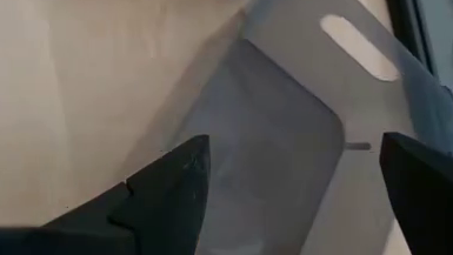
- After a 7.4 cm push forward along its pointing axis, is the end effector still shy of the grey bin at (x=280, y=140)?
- Yes.
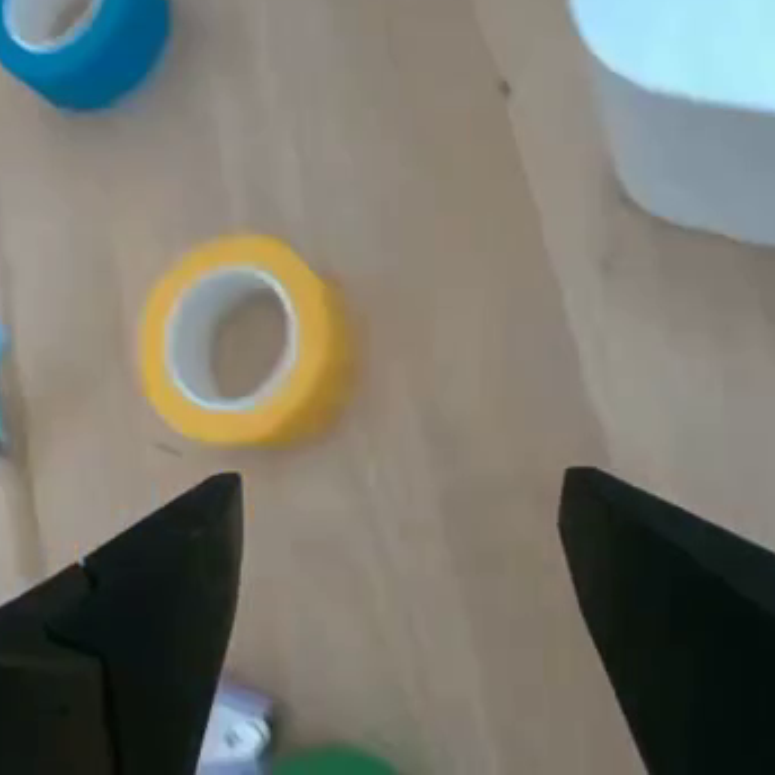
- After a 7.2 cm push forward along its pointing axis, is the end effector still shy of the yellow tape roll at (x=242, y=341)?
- Yes.
